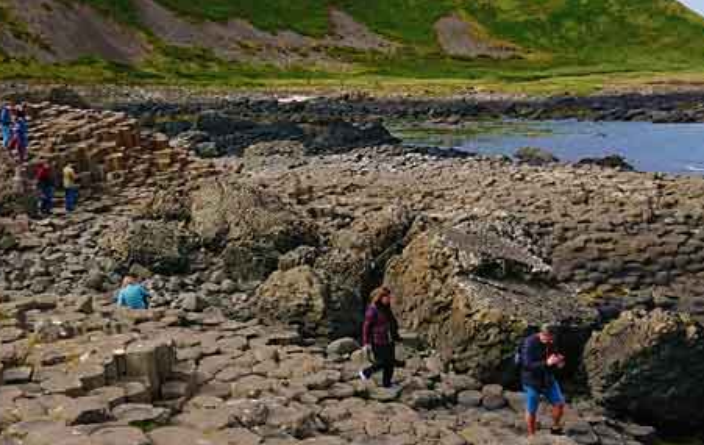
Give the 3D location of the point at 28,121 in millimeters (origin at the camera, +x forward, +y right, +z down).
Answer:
(32108, -11816, -3708)

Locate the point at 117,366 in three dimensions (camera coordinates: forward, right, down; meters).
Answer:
(11.38, -2.97, 1.81)

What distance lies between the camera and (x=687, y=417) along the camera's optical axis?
14714 millimetres

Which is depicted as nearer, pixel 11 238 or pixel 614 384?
pixel 614 384

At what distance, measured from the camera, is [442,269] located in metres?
17.6

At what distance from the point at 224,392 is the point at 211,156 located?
34.1 m

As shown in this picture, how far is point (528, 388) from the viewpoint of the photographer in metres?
13.1

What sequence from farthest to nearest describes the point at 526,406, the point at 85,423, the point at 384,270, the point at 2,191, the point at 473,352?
1. the point at 2,191
2. the point at 384,270
3. the point at 473,352
4. the point at 526,406
5. the point at 85,423

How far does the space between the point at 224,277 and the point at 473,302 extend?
6814 millimetres

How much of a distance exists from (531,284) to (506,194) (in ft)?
46.7

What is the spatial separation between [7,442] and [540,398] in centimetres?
833

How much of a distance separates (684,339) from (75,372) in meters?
9.57

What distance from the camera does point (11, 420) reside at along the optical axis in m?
9.54

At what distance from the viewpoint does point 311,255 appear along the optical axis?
20.4 meters

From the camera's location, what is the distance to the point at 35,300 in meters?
15.6

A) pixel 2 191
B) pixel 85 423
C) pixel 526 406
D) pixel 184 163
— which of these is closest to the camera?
pixel 85 423

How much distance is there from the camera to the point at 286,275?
58.1 ft

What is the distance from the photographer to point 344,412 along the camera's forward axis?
11398mm

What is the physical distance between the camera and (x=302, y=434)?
1011 cm

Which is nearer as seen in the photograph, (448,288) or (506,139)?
(448,288)

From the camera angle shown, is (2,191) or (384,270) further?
(2,191)

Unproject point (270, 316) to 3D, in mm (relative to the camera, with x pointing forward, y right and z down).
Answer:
(17182, -1561, 1775)

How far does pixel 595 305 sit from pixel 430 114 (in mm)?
59694
